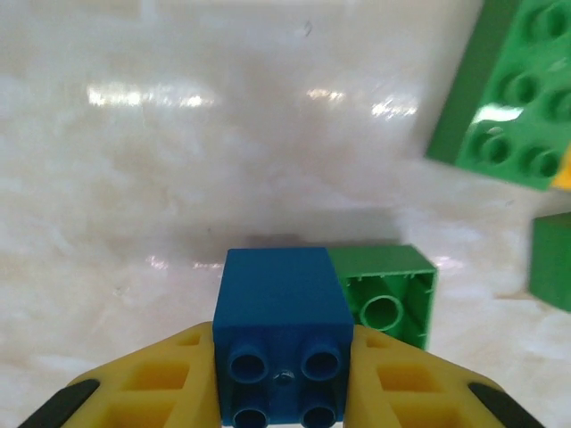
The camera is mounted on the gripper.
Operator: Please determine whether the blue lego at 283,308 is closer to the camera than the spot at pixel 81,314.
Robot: Yes.
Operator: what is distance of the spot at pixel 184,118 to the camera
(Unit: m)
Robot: Approximately 0.109 m.
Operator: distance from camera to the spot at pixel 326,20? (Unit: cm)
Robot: Approximately 10.3 cm.
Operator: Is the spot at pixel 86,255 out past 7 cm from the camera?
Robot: Yes.
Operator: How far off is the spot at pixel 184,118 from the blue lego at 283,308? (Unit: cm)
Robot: Approximately 6.6 cm.
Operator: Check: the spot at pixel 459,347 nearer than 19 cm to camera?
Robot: Yes.
